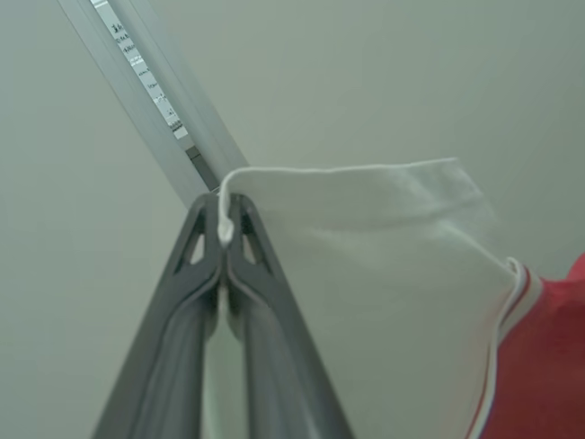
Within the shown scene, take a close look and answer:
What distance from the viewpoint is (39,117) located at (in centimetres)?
39.0

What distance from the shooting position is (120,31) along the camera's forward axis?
1.433 ft

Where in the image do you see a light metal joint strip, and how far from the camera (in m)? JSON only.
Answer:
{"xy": [123, 52], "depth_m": 0.433}

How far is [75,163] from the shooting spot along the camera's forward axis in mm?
398

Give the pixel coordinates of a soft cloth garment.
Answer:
[389,281]

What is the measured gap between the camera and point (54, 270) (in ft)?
1.244

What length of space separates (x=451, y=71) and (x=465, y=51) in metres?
0.040

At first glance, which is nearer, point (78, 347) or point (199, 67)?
point (78, 347)

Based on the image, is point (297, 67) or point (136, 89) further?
point (297, 67)

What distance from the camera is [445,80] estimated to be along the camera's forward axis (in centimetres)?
58.2

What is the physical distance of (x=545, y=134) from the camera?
63.1cm

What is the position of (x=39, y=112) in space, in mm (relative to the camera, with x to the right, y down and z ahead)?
(-248, -105, 390)

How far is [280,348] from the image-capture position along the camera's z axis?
68 mm

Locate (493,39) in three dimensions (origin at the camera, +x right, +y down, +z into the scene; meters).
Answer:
(0.266, -0.242, 0.622)

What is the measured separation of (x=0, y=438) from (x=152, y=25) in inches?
16.89

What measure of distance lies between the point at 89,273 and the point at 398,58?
44.0 centimetres

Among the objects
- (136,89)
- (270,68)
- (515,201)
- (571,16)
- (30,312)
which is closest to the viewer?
(30,312)

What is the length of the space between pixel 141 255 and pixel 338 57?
326 millimetres

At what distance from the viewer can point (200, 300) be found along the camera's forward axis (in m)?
0.076
